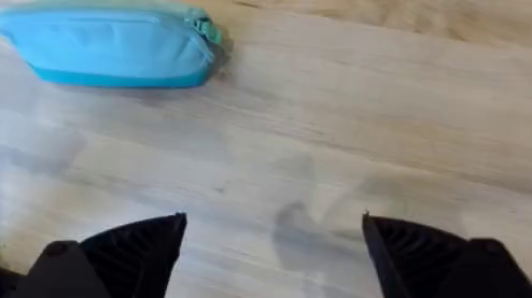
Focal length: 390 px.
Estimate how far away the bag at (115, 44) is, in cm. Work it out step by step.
Physical size ≈ 22.6 cm
Opposite edges: (12, 44), (226, 44)
Size in the image = 226 − 12 = 214 px
Distance = focal length × physical size ÷ size in the image = 390 × 22.6 ÷ 214 = 41.2 cm
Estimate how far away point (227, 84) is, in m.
0.445
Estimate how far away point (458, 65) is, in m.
0.400
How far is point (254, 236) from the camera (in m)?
0.440
